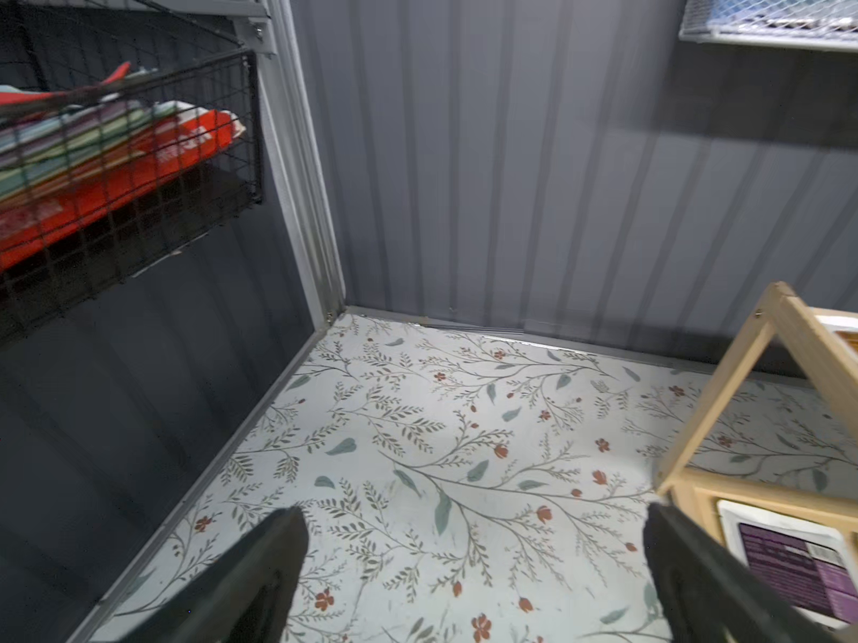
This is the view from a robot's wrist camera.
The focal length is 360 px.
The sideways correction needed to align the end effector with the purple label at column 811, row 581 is 0.269 m to the right.
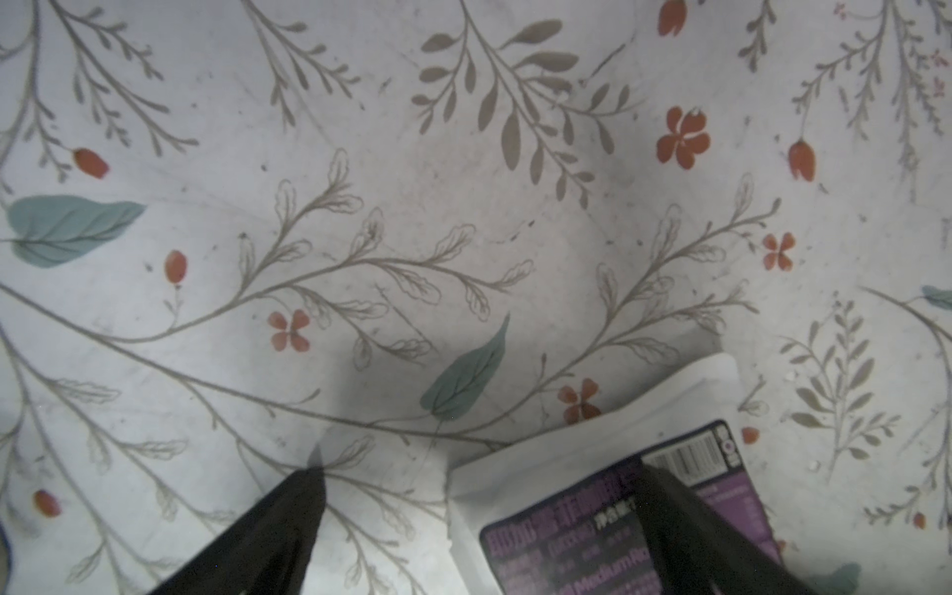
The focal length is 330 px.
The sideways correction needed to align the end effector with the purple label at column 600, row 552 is 0.034 m to the right.
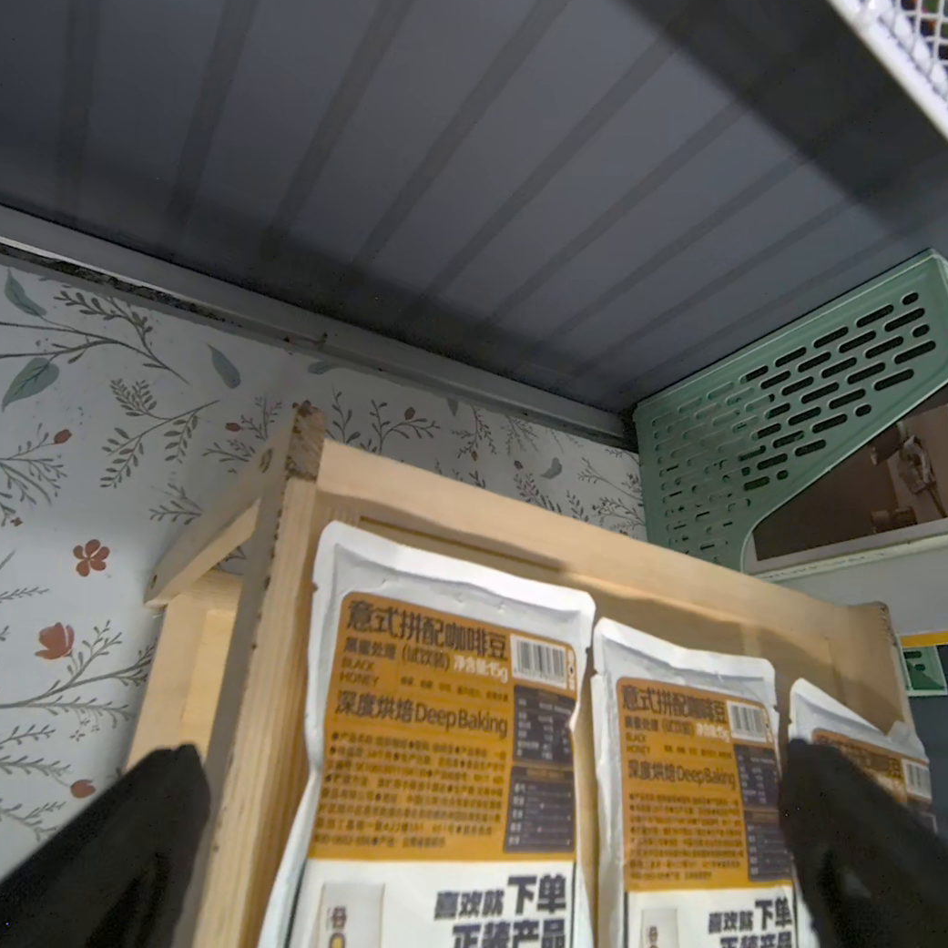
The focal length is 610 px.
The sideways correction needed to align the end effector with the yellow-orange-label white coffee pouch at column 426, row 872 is 0.013 m to the left.
